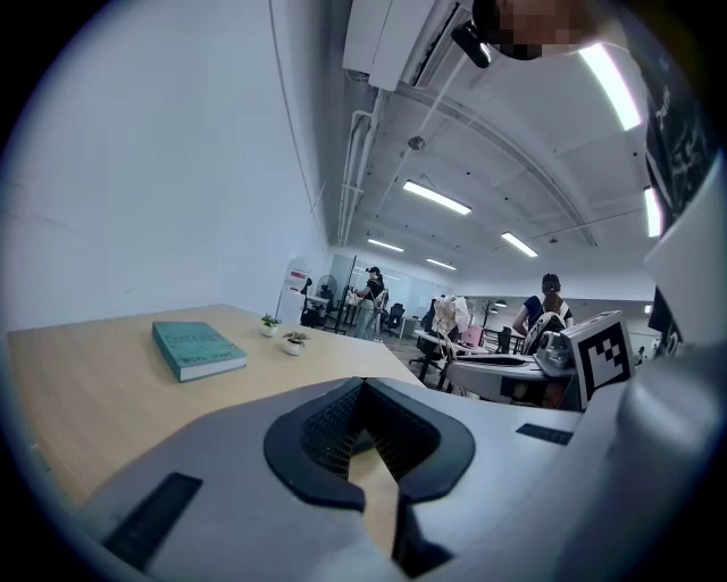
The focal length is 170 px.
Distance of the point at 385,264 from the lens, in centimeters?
About 528.3 centimeters.

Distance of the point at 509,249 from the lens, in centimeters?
About 446.6 centimeters.

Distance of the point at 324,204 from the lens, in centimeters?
About 329.5 centimeters.

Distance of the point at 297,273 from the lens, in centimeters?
About 229.0 centimeters.

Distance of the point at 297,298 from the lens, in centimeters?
About 227.0 centimeters.

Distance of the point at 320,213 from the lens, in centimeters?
About 327.7 centimeters.

